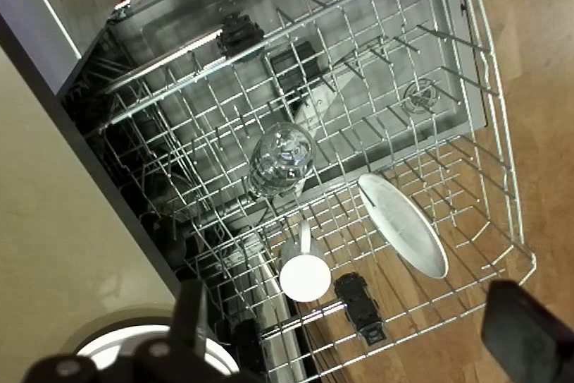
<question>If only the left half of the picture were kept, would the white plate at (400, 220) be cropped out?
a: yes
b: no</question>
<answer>a</answer>
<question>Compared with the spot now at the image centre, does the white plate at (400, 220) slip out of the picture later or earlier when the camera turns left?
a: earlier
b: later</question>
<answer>a</answer>
